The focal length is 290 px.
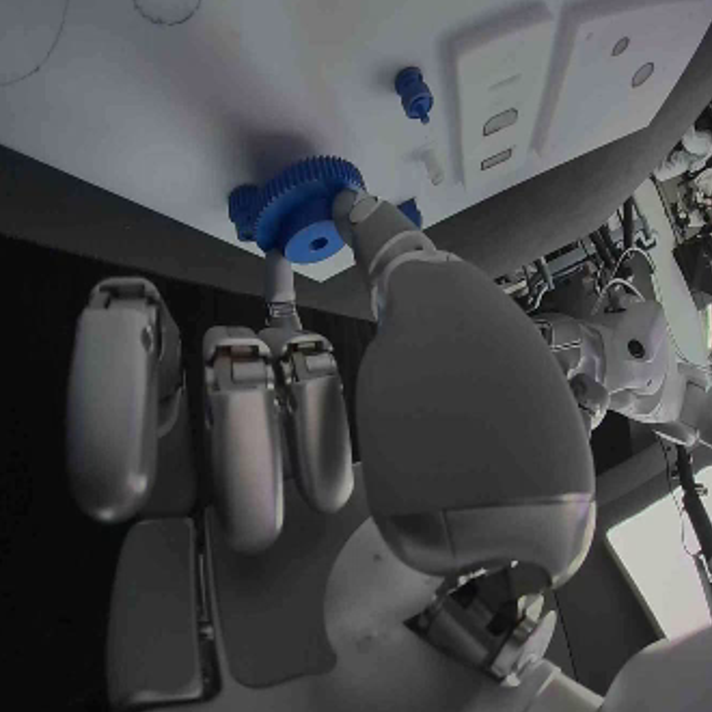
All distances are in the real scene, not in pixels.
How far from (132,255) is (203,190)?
67mm

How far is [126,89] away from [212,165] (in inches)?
2.02

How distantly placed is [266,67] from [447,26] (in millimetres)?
74

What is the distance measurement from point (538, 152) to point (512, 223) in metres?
0.161

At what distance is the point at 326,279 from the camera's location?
297mm

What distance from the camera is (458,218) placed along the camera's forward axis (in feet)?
0.872

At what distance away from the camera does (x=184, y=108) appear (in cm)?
8.2

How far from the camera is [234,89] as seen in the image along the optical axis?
84 millimetres

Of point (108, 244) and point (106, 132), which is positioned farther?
point (108, 244)

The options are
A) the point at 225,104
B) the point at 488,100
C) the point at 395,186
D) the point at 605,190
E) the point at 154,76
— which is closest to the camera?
the point at 154,76

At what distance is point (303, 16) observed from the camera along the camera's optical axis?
67 mm

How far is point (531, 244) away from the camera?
0.444 metres

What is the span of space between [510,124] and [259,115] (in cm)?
14.0

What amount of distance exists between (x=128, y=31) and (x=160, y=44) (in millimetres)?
12

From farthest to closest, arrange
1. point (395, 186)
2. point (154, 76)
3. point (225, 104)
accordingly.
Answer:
1. point (395, 186)
2. point (225, 104)
3. point (154, 76)

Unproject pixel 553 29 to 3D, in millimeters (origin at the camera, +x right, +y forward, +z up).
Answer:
(99, 84, 122)

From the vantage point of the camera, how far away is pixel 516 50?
3.43 inches

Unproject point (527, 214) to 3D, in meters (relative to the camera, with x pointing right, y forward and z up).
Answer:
(0.216, 0.308, 0.134)

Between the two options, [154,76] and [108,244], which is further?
[108,244]

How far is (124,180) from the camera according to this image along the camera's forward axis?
0.095 meters

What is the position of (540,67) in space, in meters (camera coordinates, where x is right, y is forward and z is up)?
(0.094, 0.097, 0.110)

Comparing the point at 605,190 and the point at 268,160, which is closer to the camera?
the point at 268,160

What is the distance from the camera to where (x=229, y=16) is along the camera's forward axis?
5.9 centimetres
